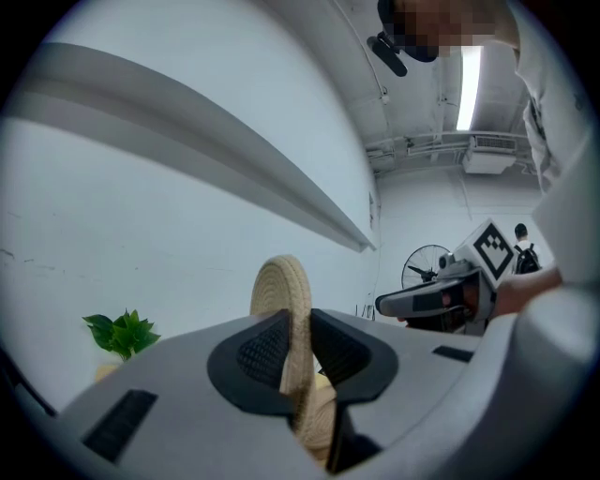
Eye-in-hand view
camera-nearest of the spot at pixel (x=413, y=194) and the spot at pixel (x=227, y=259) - The spot at pixel (x=227, y=259)
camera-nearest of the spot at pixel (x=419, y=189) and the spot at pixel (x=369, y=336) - The spot at pixel (x=369, y=336)
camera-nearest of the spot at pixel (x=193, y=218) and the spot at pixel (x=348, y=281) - The spot at pixel (x=193, y=218)
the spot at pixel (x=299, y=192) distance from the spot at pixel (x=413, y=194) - 277.0 centimetres
